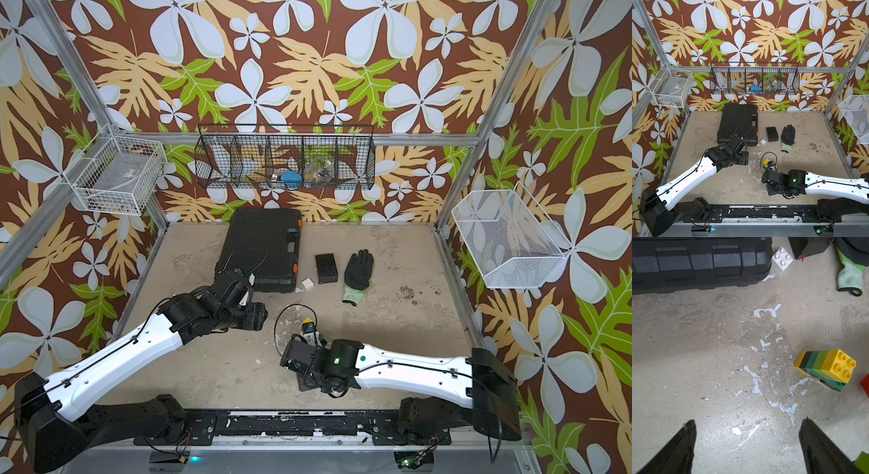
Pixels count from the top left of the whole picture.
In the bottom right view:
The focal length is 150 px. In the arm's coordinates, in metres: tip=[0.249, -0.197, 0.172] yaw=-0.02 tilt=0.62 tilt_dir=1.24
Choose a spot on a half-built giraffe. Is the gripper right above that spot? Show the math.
Half-built giraffe: at (826, 367)
Spot straight below the gripper: (732, 388)
Offset right in the image ≈ 0.120 m
Offset up in the image ≈ 0.035 m
Image right, in the arm's axes = (cos(yaw), sin(yaw)) = (cos(-0.02), sin(-0.02)) = (1.000, -0.020)
Image up, in the arm's axes = (-sin(yaw), cos(yaw)) = (0.020, 1.000)
Move = offset right · image right + offset up · image up = 0.120 · (1.000, -0.020) + 0.035 · (0.020, 1.000) = (0.121, 0.033) m
Goal = tip + move = (0.249, -0.197) + (0.121, 0.033) = (0.370, -0.164) m
Distance to move = √(0.121² + 0.033²) = 0.125 m
Lined up (within 0.02 m)? 0.125 ≥ 0.02, so no
